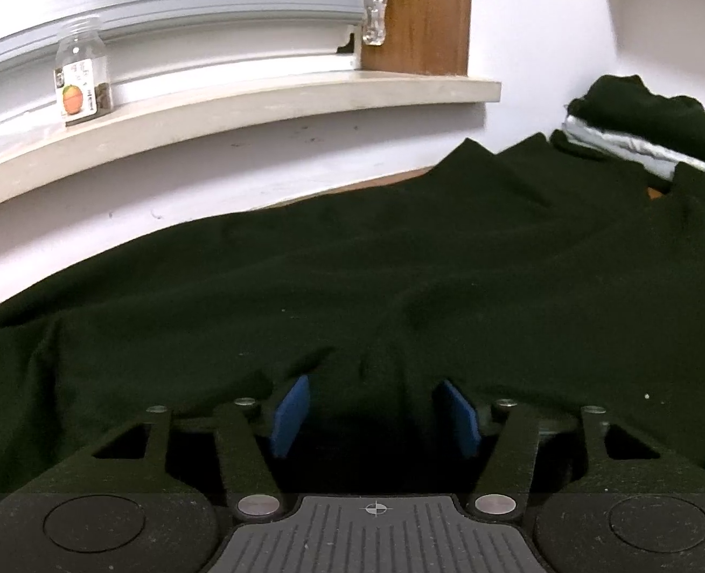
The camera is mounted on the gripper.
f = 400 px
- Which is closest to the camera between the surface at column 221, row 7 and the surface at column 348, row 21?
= surface at column 221, row 7
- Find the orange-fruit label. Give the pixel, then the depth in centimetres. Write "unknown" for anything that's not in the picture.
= column 81, row 74, 22.6 cm
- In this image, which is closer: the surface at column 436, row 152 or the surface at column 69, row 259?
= surface at column 69, row 259
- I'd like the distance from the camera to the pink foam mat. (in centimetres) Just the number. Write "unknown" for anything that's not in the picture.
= unknown
